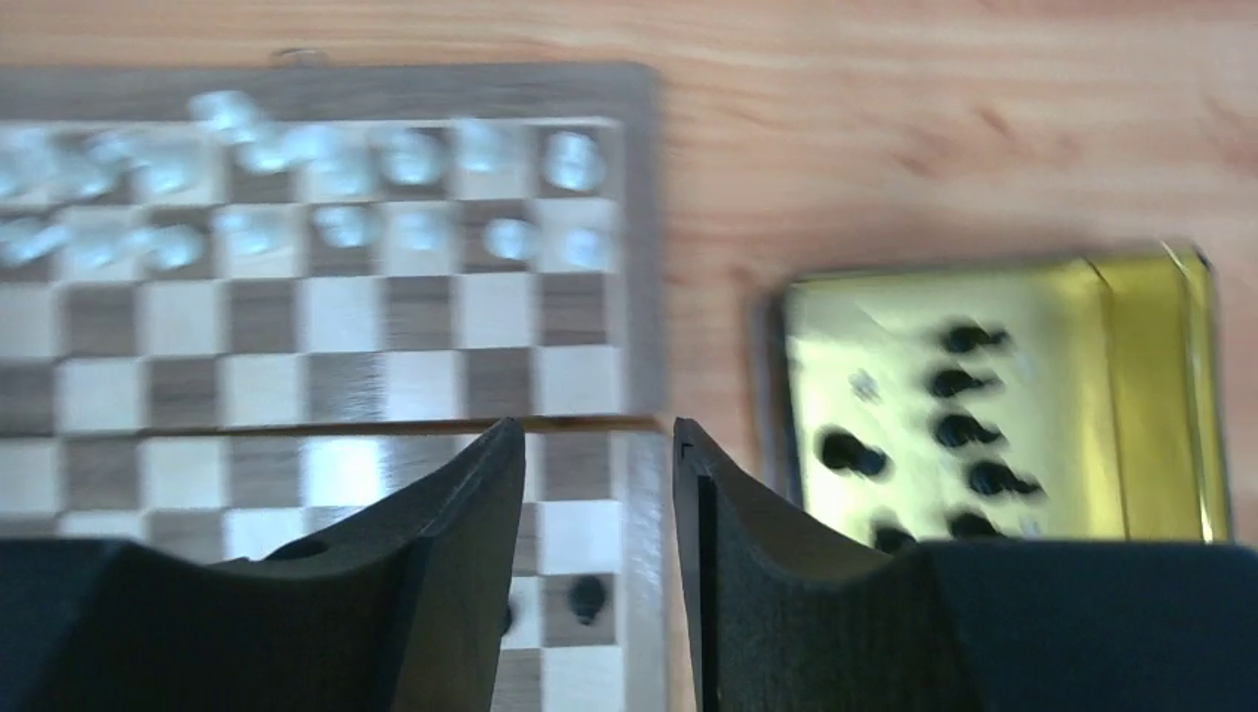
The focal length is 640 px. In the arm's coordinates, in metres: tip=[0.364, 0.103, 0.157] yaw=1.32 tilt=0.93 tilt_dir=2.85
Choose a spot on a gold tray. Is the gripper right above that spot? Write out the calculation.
Gold tray: pixel (1172, 386)
Spot straight below the gripper: (594, 416)
Offset right in the picture ≈ 0.241 m
Offset up in the picture ≈ 0.013 m
Picture right, in the arm's axes = (cos(yaw), sin(yaw)) = (cos(1.32), sin(1.32)) = (0.248, 0.969)
Picture up, in the arm's axes = (-sin(yaw), cos(yaw)) = (-0.969, 0.248)
Move = offset right × picture right + offset up × picture up = 0.241 × (0.248, 0.969) + 0.013 × (-0.969, 0.248) = (0.047, 0.237) m
New position = tip + move = (0.364, 0.103) + (0.047, 0.237) = (0.411, 0.340) m
Distance to move = √(0.047² + 0.237²) = 0.242 m
Lined up (within 0.02 m)? 0.242 ≥ 0.02, so no
